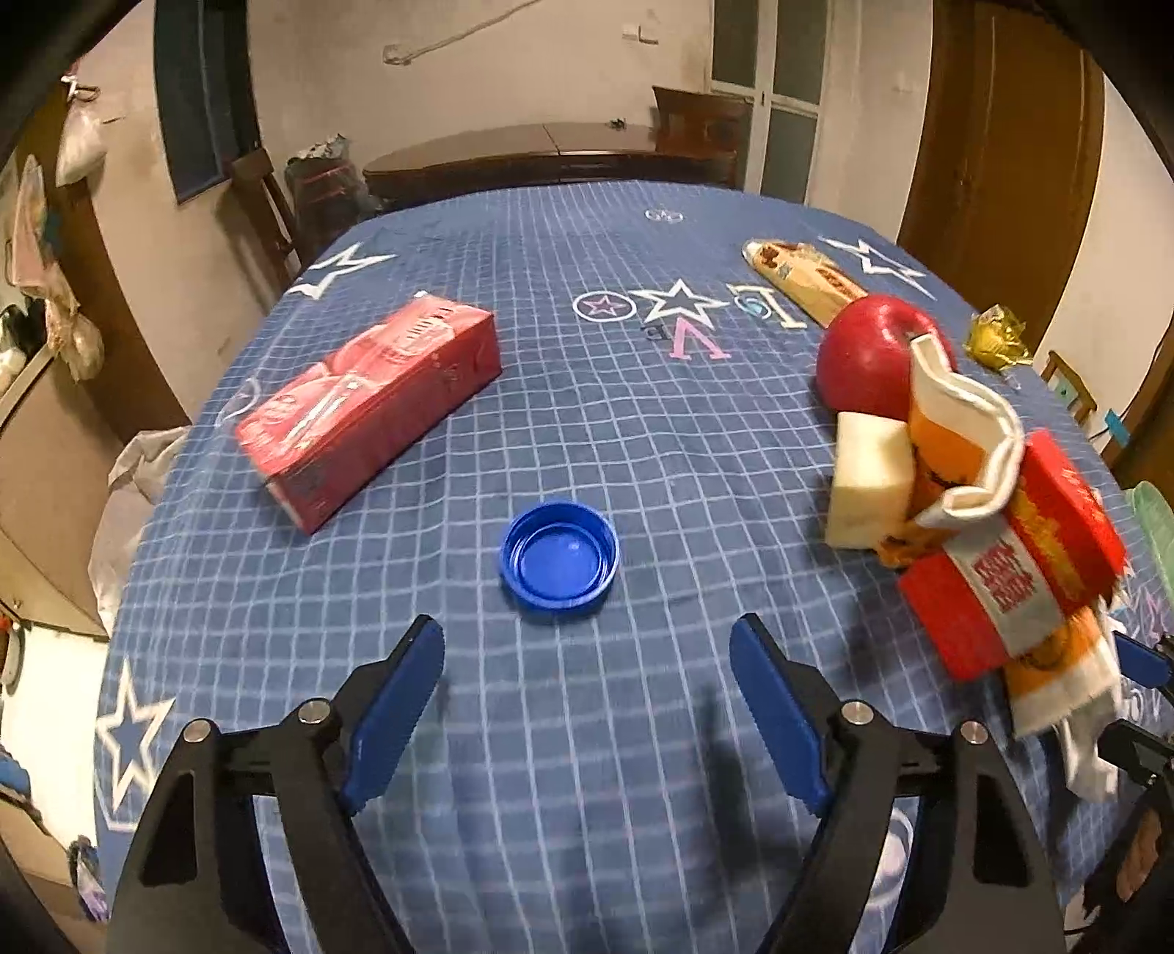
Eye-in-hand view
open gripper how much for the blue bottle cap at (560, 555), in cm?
The blue bottle cap at (560, 555): about 4.2 centimetres.
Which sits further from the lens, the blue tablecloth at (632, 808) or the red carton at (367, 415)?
Farther: the red carton
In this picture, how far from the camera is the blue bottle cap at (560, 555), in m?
The camera is 0.162 metres from the blue bottle cap at (560, 555).
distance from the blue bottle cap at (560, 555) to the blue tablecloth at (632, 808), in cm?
Best guess: 9.1 centimetres.
